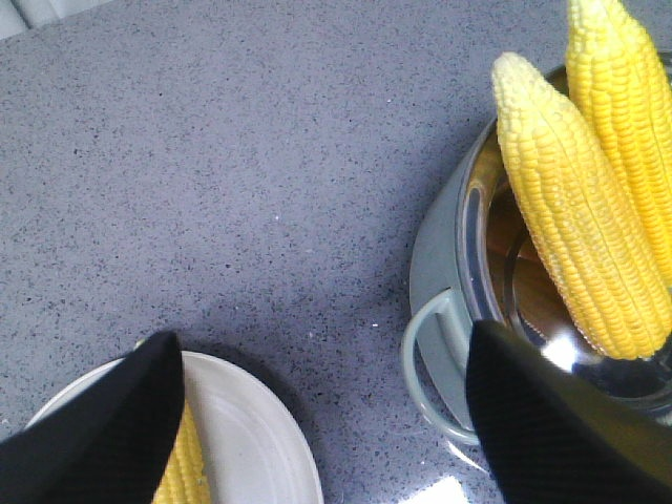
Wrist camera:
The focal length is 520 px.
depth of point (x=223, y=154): 42.4 cm.
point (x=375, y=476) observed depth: 34.0 cm.
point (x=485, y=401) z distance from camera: 11.1 cm.
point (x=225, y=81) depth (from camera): 45.0 cm.
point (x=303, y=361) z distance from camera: 36.5 cm.
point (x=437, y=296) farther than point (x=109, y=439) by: 16.9 cm.
